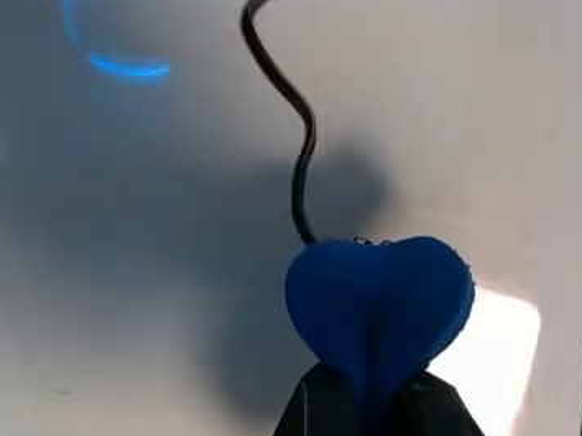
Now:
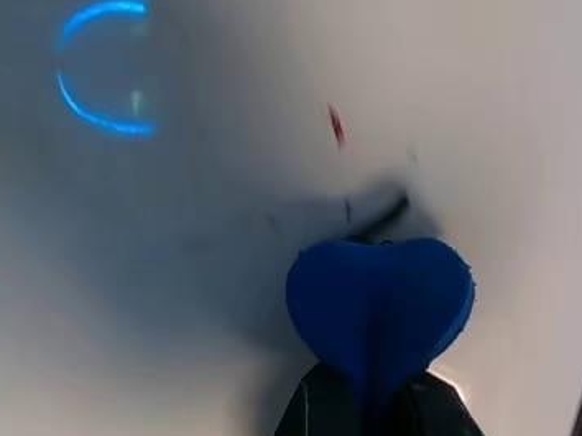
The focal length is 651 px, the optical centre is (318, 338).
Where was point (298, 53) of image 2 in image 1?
out of view
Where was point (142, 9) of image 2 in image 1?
out of view
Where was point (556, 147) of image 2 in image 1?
out of view
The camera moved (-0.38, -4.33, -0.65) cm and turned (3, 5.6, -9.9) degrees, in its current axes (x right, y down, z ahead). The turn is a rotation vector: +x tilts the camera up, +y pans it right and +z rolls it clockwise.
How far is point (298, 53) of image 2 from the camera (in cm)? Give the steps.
In image 1: out of view, so can't triangulate
Estimated depth ≈ 11.2 cm
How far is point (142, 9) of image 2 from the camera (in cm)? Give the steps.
In image 1: out of view, so can't triangulate
Estimated depth ≈ 10.6 cm
